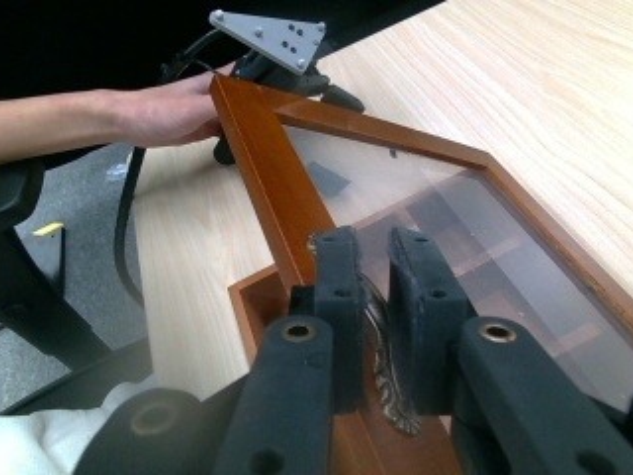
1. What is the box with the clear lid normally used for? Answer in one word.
Storage
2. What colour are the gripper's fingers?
The gripper's fingers are black or very dark grey.
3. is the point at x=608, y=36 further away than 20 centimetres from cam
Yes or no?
yes
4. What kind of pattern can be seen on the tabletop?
The tabletop has a light wood-grain pattern.
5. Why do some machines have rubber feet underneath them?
Rubber feet help stop a machine from sliding and absorb some of its vibration.
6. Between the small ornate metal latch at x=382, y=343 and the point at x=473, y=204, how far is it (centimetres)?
20.2 centimetres
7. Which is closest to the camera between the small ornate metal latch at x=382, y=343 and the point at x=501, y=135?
the small ornate metal latch at x=382, y=343
